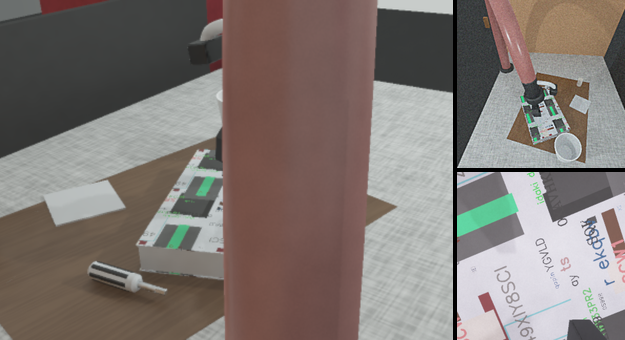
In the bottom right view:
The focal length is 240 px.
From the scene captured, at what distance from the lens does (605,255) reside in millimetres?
160

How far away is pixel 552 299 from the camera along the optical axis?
15.6cm

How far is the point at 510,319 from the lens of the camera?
15.2cm

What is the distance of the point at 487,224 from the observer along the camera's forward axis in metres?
0.144

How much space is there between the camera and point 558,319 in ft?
0.518

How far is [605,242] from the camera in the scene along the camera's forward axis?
0.524 ft

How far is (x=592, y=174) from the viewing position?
15.4cm
